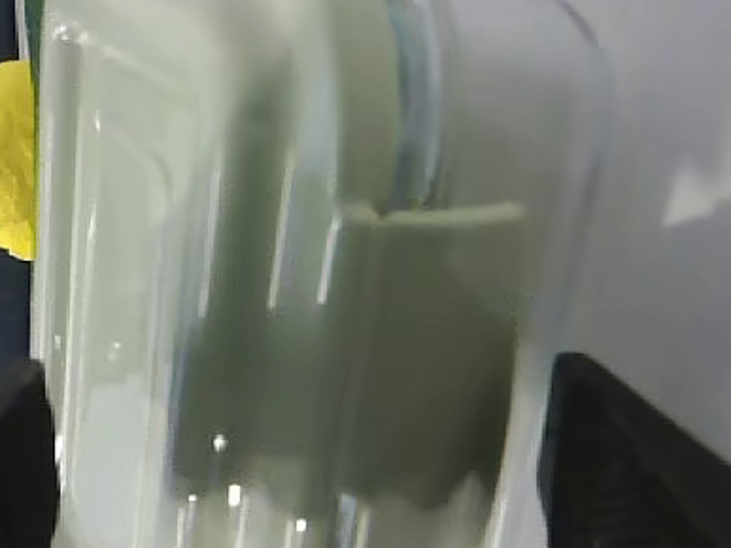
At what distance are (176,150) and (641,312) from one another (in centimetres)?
6.9

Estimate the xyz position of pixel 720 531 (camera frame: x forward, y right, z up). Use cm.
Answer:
(8.2, 3.0, -2.2)

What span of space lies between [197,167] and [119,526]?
0.066 meters

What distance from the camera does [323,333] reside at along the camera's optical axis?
0.319ft

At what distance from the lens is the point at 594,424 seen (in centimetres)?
10.4

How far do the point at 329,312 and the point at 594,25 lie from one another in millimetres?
67

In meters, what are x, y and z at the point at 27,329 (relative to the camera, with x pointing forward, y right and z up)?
(0.418, -0.155, -0.026)

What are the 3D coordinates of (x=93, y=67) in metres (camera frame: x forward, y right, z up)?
(0.133, -0.040, 0.031)

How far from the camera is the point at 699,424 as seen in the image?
0.129 metres

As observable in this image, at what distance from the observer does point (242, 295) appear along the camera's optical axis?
0.101 m

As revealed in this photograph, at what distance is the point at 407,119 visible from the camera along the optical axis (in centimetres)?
9.5

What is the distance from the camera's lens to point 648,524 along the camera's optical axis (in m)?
0.092

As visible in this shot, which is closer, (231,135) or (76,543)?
(231,135)

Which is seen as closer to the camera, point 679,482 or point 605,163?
point 679,482

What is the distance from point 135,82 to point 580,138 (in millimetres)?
63

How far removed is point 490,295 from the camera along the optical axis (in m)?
0.103

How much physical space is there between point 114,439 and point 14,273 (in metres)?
0.296

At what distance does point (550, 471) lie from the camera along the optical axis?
4.72 inches

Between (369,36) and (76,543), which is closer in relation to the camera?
(369,36)

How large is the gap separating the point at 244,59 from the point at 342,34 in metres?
0.011

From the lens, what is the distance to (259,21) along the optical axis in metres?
0.094
